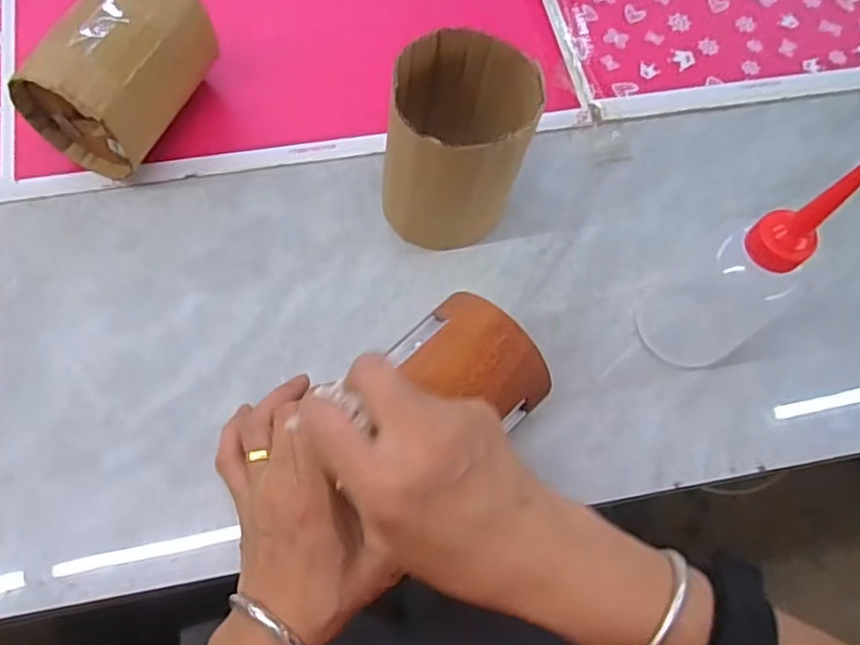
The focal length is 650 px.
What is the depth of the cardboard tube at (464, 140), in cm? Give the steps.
Endpoints: (462, 28), (462, 248)
Actual size ≈ 13.8 cm
Size in pixels = 248 − 28 = 220 px
Distance from the camera = focal length × actual size ÷ size in pixels = 650 × 13.8 ÷ 220 = 40.8 cm
